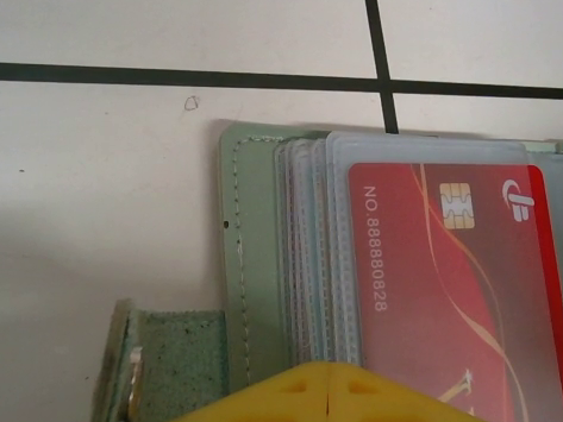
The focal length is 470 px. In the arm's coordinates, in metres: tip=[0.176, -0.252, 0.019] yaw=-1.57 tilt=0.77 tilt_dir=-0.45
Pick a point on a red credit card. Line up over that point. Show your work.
Red credit card: at (460, 295)
Spot straight below the gripper: (306, 378)
Error right in the image ≈ 0.030 m
Error up in the image ≈ 0.019 m
Image right, in the arm's axes = (cos(yaw), sin(yaw)) = (cos(-1.57), sin(-1.57)) = (0.001, -1.000)
Image up, in the arm's axes = (-sin(yaw), cos(yaw)) = (1.000, 0.001)
Move = error right × image right + error up × image up = 0.030 × (0.001, -1.000) + 0.019 × (1.000, 0.001) = (0.019, -0.030) m
Target = tip + move = (0.176, -0.252) + (0.019, -0.030) = (0.195, -0.282) m
Distance to move = √(0.019² + (-0.030)²) = 0.036 m
Lined up to begin with (within 0.02 m)? 0.036 ≥ 0.02, so no
